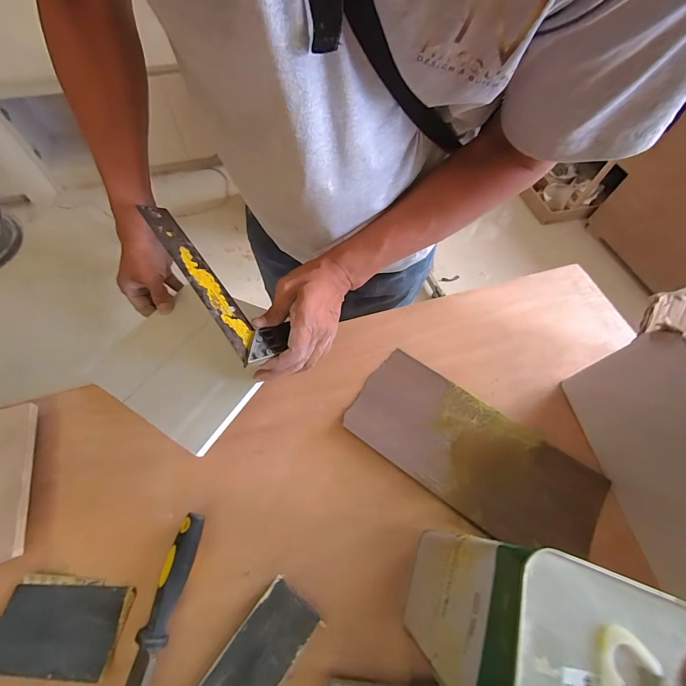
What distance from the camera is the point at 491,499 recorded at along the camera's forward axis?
393 mm

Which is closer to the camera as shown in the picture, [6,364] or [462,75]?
[462,75]

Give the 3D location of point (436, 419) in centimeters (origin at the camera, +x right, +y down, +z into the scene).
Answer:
(12.9, 10.6, 44.6)

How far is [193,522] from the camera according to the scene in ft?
1.165

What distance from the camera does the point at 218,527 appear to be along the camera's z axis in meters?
0.376

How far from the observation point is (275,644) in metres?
0.317

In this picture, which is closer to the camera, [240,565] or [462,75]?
[462,75]

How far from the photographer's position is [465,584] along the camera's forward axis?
23.8cm

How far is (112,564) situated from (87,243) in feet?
6.384

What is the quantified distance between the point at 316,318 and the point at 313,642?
329 mm

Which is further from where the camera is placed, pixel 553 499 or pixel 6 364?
pixel 6 364

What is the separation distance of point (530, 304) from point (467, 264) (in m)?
1.336

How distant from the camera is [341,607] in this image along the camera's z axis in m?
0.344

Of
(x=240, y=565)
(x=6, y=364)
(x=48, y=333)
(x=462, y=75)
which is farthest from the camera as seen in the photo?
(x=48, y=333)

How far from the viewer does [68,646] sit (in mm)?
316

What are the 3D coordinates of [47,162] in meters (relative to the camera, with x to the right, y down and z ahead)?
(-1.480, -0.904, 1.621)

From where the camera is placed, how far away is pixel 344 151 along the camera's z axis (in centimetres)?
27.9

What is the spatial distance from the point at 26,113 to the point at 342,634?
2325 mm

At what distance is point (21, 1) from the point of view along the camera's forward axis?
4.544 feet

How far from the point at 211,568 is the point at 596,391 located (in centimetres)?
51.2

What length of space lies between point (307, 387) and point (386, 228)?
23.2 cm

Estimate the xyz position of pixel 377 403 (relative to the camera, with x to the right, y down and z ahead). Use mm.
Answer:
(48, 84, 450)

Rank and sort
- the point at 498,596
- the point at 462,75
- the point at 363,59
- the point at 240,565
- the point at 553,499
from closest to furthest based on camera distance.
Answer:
the point at 498,596, the point at 462,75, the point at 363,59, the point at 240,565, the point at 553,499
